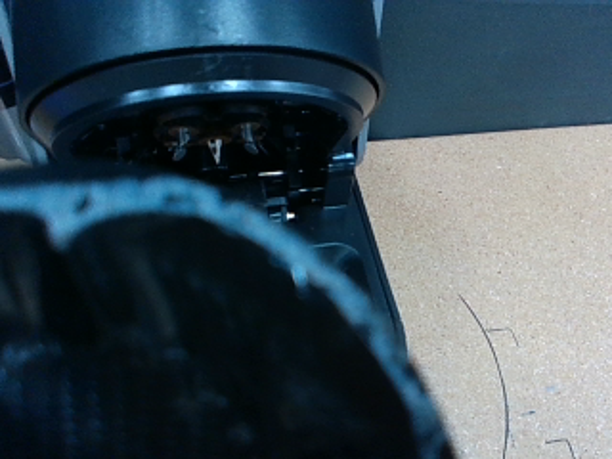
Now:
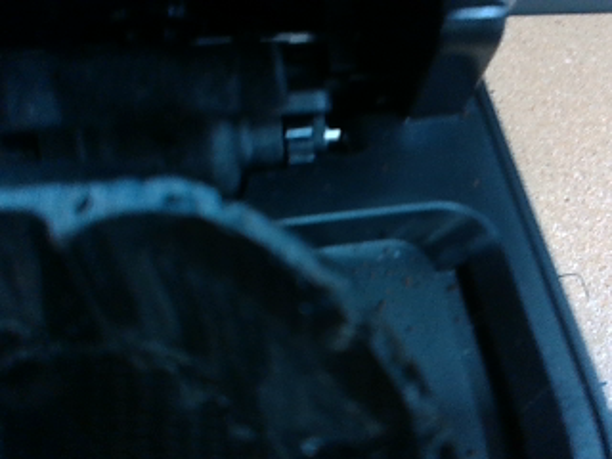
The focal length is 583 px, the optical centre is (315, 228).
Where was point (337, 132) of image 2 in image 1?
[293, 215]
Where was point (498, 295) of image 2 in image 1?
[361, 281]
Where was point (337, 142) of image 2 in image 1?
[293, 219]
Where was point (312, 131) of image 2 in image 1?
[281, 213]
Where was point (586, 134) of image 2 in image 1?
[511, 224]
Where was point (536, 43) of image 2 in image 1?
[471, 156]
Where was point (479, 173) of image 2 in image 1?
[354, 230]
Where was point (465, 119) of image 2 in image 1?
[350, 207]
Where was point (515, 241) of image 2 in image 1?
[368, 258]
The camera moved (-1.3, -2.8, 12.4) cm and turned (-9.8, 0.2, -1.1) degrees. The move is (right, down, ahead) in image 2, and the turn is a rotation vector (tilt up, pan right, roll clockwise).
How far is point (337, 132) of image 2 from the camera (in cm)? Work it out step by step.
Same point in image 1: (293, 215)
Lens distortion: small
With the camera's turn undone = (293, 215) rotated by (9.8, -0.2, 1.1) degrees = (292, 113)
Disparity in x = 292 − 337 = -45 px
Pixels from centre = 292 − 315 = -23 px
Depth = (focal length × move right − pixels from centre × move ahead) / disparity = (583 × (-1.3) − (-23) × 12.4) / (-45) = (-757.9 − (-285.2)) / (-45) = -472.7 / (-45) = 10.5 cm
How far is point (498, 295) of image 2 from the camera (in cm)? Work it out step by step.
Same point in image 1: (361, 281)
Lens distortion: small
With the camera's turn undone = (361, 281) rotated by (9.8, -0.2, 1.1) degrees = (359, 182)
Disparity in x = 359 − 498 = -139 px
Pixels from centre = 359 − 315 = 44 px
Depth = (focal length × move right − pixels from centre × move ahead) / disparity = (583 × (-1.3) − 44 × 12.4) / (-139) = (-757.9 − 545.6) / (-139) = -1303.5 / (-139) = 9.4 cm
